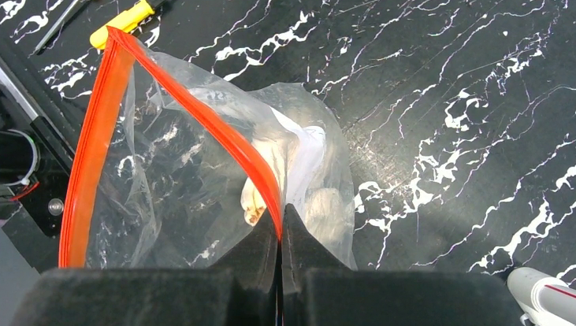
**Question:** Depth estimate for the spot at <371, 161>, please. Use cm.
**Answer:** 35.9cm

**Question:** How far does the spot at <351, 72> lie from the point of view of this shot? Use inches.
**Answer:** 14.4in

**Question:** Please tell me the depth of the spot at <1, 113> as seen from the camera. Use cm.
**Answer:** 40.9cm

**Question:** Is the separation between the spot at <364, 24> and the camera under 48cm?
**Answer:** Yes

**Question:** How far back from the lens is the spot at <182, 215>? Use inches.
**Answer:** 14.9in

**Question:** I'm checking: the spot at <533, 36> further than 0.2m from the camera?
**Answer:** Yes

